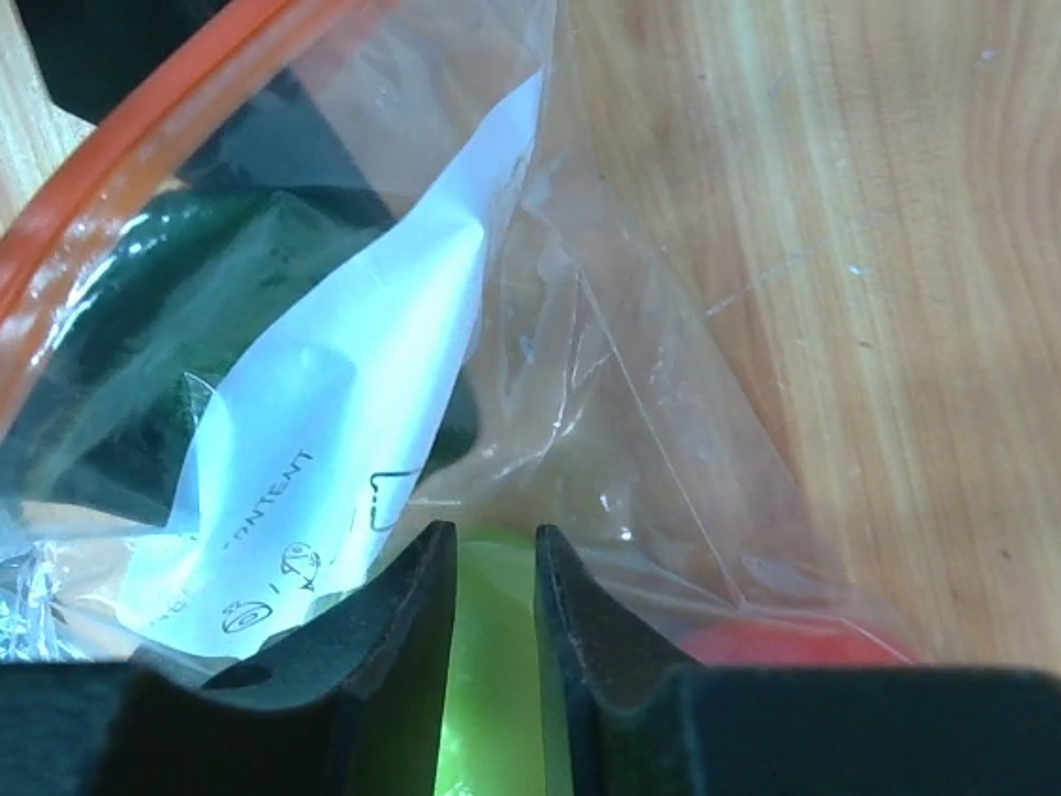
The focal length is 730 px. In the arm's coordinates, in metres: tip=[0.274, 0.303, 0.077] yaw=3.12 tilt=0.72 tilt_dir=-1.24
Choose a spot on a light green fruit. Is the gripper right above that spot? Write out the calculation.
Light green fruit: at (490, 791)
Spot straight below the gripper: (562, 478)
Gap right in the image ~ 0.000 m
Gap up in the image ~ -0.055 m
Image right, in the arm's axes = (cos(yaw), sin(yaw)) = (cos(3.12), sin(3.12)) = (-1.000, 0.022)
Image up, in the arm's axes = (-sin(yaw), cos(yaw)) = (-0.022, -1.000)
Move = gap right * image right + gap up * image up = 0.000 * (-1.000, 0.022) + (-0.055) * (-0.022, -1.000) = (0.001, 0.055) m
Goal = tip + move = (0.274, 0.303) + (0.001, 0.055) = (0.275, 0.358) m
Length of the move = sqrt(0.001**2 + 0.055**2) = 0.055 m
Lined up (within 0.02 m)? 0.055 >= 0.02, so no
